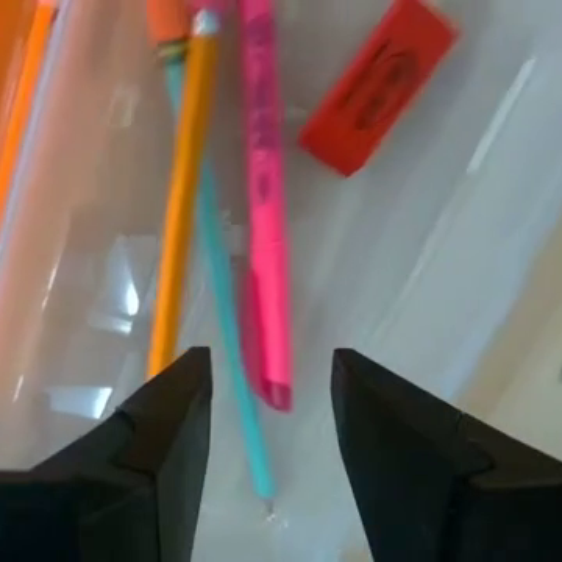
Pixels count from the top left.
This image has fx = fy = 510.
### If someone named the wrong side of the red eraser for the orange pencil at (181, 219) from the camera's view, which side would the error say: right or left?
right

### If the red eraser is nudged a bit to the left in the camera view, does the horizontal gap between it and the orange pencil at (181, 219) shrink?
yes

